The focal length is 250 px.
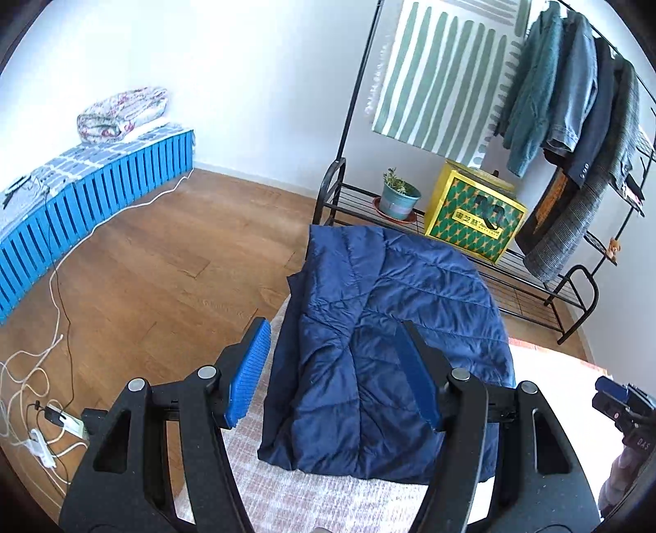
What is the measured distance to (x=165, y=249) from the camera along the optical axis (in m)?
0.941

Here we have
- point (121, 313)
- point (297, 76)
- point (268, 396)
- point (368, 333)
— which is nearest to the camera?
point (268, 396)

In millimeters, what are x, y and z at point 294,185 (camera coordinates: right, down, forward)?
(-206, -447, 1473)

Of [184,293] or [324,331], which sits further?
[184,293]

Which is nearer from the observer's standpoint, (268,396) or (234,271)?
(268,396)

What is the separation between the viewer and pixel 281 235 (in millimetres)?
1160

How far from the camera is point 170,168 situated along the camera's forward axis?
1380mm

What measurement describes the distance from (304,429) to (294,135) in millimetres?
1395

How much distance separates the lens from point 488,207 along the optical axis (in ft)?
2.520

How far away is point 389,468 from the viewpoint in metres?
0.181

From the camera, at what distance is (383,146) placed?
44.11 inches

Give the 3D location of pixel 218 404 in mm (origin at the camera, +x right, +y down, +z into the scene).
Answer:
(-34, 45, 64)

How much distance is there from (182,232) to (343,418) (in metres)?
1.130

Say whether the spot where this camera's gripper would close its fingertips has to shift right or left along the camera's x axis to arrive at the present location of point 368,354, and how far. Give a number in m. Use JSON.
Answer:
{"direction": "right", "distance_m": 0.042}

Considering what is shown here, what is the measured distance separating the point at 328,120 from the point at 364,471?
1.368 m

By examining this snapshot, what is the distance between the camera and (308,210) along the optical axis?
1.368m

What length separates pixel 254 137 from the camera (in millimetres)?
1362

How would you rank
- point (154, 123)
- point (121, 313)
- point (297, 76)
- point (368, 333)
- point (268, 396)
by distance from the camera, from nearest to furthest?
point (268, 396), point (368, 333), point (121, 313), point (297, 76), point (154, 123)

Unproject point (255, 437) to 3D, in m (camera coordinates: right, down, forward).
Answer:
(-0.106, 0.255, 0.285)

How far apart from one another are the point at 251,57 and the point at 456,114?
1.155 m

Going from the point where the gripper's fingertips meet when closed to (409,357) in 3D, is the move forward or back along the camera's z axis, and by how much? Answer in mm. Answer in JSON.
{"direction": "back", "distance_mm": 38}

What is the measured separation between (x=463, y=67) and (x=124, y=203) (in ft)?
5.830

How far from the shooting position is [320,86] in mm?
1082

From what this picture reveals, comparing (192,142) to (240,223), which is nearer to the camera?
(240,223)

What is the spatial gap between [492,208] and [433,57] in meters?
0.576

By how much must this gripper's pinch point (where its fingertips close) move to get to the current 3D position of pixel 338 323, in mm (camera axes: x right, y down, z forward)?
(10, 34, 134)

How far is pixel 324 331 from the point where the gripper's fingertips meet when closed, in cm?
13.0
